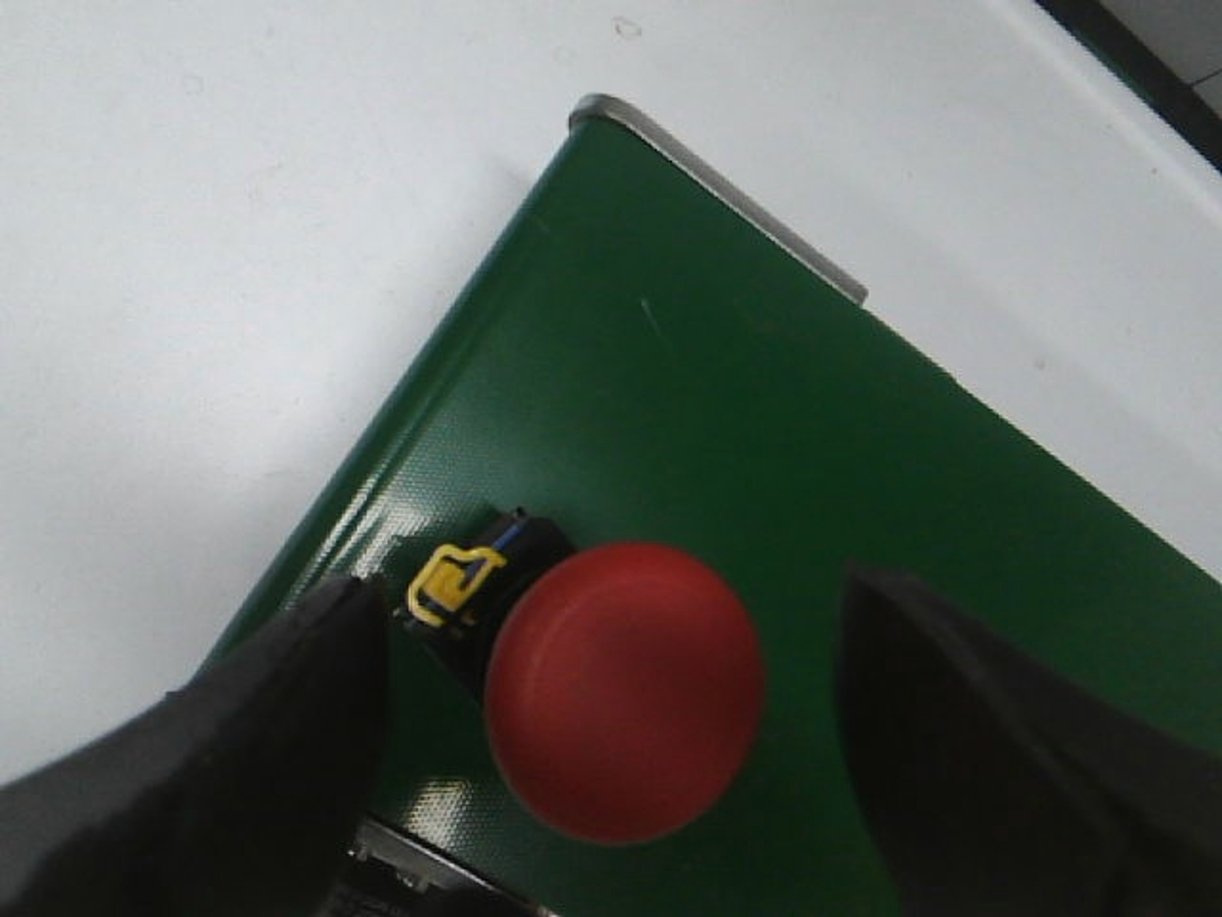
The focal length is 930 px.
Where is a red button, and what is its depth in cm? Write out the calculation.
Pixel: (625, 677)
Endpoints: (521, 797), (729, 589)
Size in the image = sqrt((729 - 521)^2 + (797 - 589)^2) = 294 px
Actual size ≈ 4.0 cm
Depth = focal length * actual size / size in the image = 930 * 4.0 / 294 = 12.7 cm
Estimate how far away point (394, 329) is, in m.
0.261
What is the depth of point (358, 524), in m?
0.187
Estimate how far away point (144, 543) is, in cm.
23.5
